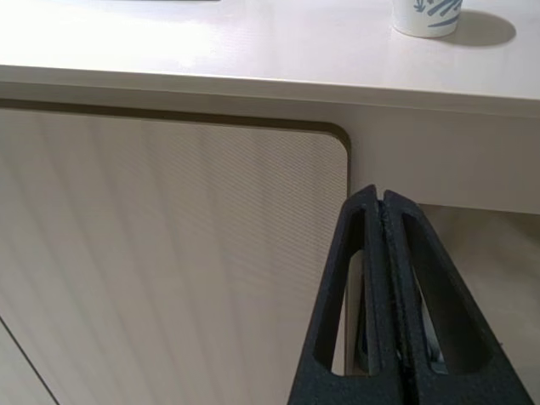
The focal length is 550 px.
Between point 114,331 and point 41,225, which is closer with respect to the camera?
point 41,225

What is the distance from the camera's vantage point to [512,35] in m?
0.433

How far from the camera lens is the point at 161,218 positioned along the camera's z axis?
50.5 centimetres

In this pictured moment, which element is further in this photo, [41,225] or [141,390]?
[141,390]

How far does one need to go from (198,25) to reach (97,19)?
0.090 m

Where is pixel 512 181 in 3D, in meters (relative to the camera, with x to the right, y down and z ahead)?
(0.186, -0.016, 0.408)

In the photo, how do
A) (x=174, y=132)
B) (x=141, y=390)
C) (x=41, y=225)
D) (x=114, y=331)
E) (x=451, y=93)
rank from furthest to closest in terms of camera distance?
(x=141, y=390)
(x=114, y=331)
(x=41, y=225)
(x=174, y=132)
(x=451, y=93)

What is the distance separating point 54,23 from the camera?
501mm

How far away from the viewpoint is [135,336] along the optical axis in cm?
64.2

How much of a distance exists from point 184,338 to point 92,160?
0.791 ft

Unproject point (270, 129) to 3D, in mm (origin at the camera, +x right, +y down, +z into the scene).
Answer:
(2, -54, 416)

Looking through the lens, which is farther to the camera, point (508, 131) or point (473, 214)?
point (473, 214)

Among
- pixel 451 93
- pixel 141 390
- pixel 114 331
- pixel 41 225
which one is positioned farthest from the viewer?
pixel 141 390

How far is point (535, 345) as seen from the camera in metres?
0.650

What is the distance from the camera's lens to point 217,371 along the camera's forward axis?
65.6 centimetres

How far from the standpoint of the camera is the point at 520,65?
0.395 m

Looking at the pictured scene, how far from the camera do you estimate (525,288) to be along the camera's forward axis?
64.9cm

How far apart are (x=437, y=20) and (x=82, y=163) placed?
0.312 m

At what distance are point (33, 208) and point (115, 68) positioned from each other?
0.182m

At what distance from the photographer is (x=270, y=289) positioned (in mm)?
536

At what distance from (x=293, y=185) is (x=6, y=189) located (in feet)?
0.877

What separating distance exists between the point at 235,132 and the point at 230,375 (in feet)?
1.136

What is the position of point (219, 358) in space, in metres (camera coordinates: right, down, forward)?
(-0.056, 0.178, 0.635)
